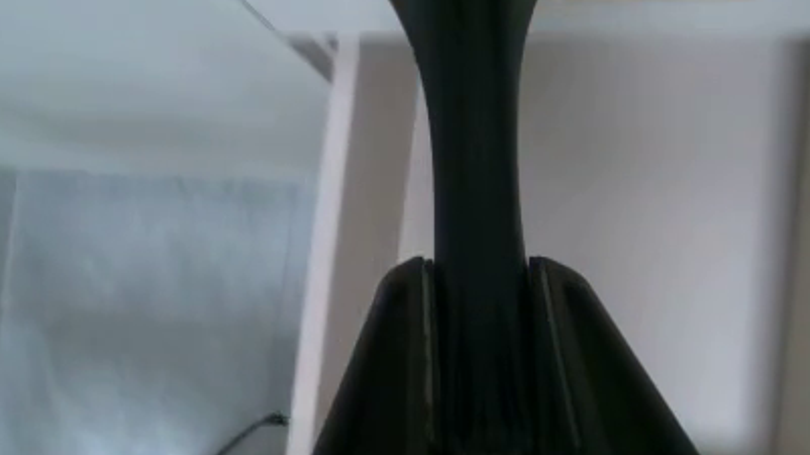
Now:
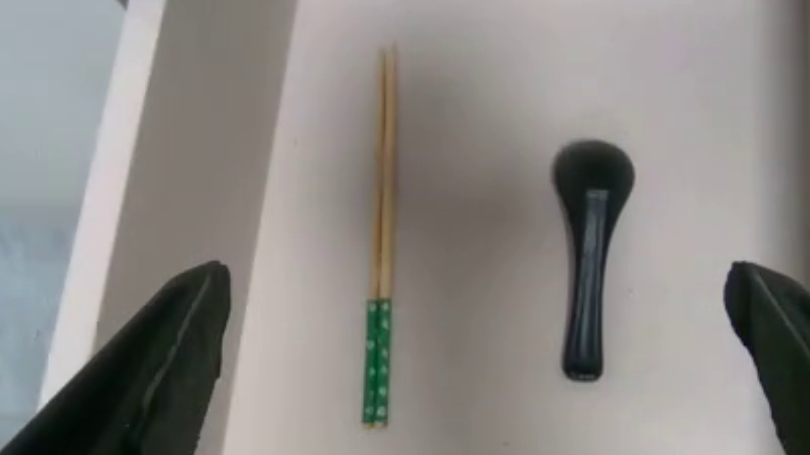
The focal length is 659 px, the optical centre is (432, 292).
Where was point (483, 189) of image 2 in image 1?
[559, 178]
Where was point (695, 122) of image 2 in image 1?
[717, 125]
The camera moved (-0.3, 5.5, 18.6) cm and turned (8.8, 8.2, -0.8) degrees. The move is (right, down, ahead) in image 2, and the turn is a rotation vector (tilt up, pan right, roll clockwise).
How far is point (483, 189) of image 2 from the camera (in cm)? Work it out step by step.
In image 1: (559, 178)
Lens distortion: small
Corrected for the turn = (559, 178) rotated by (-8.8, -8.2, 0.8) degrees = (463, 283)
Parallax in y = 283 − 189 = 94 px
Pixels from centre = 283 − 292 = -9 px
Depth = (focal length × move down − pixels from centre × move ahead) ÷ parallax = (659 × 5.5 − (-9) × 18.6) ÷ 94 = (3624.5 − (-167.4)) ÷ 94 = 3791.9 ÷ 94 = 40.3 cm
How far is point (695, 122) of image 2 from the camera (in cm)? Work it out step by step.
In image 1: (717, 125)
Lens distortion: small
Corrected for the turn = (717, 125) rotated by (-8.8, -8.2, 0.8) degrees = (607, 238)
Parallax in y = 238 − 122 = 116 px
Pixels from centre = 238 − 292 = -54 px
Depth = (focal length × move down − pixels from centre × move ahead) ÷ parallax = (659 × 5.5 − (-54) × 18.6) ÷ 116 = (3624.5 − (-1004.4)) ÷ 116 = 4628.9 ÷ 116 = 39.9 cm
